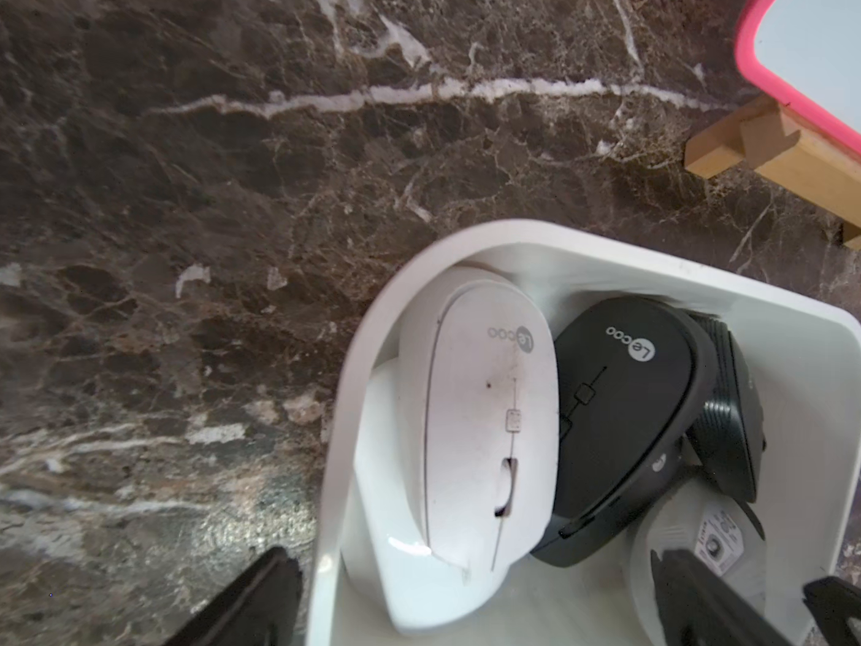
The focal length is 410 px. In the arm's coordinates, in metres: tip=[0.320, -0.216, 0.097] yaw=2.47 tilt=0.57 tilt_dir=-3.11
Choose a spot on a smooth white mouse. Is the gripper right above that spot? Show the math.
Smooth white mouse: at (476, 359)
Where the gripper would land: (441, 517)
Error right in the image: about 0.013 m
Error up in the image: about 0.041 m
Image right, in the arm's axes = (cos(yaw), sin(yaw)) = (cos(2.47), sin(2.47)) = (-0.783, 0.622)
Image up, in the arm's axes = (-sin(yaw), cos(yaw)) = (-0.622, -0.783)
Move = error right * image right + error up * image up = 0.013 * (-0.783, 0.622) + 0.041 * (-0.622, -0.783) = (-0.036, -0.024) m
New position = tip + move = (0.320, -0.216) + (-0.036, -0.024) = (0.284, -0.240) m
Distance to move = sqrt((-0.036)^2 + (-0.024)^2) = 0.043 m
Lined up (within 0.02 m)? 0.043 >= 0.02, so no
